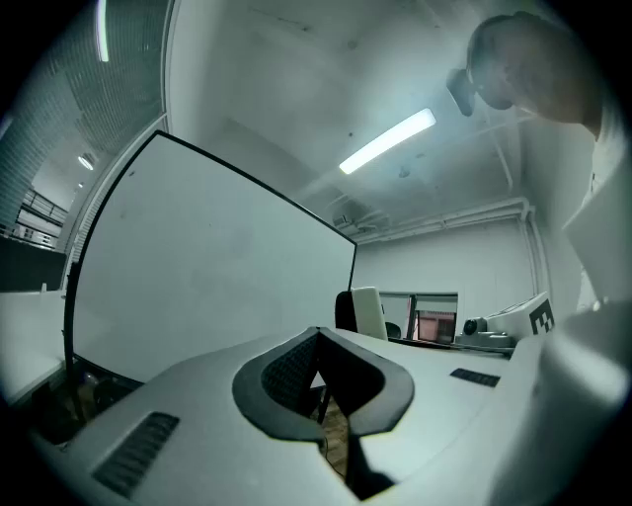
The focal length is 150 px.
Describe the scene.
A wide fisheye view looks up into a room with a lit ceiling light and a large board standing on the left. A person leans in at the upper right. In the foreground is a pale surface with a dark-lined opening and two dark slotted patches.

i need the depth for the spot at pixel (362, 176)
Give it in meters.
2.06

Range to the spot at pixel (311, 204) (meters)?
2.98

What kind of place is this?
An indoor room, like an office or lab.

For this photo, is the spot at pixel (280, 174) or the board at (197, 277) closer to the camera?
board at (197, 277)

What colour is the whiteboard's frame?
The frame is black.

